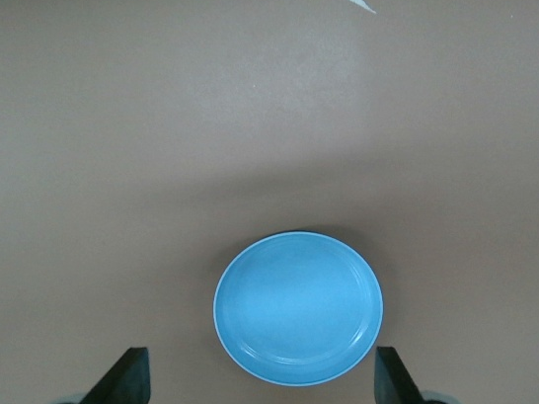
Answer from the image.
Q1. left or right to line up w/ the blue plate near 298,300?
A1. Right

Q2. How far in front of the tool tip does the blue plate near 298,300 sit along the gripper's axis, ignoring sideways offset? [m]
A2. 0.298 metres

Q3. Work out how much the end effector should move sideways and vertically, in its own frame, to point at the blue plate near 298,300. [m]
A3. Right: 0.024 metres and down: 0.074 metres

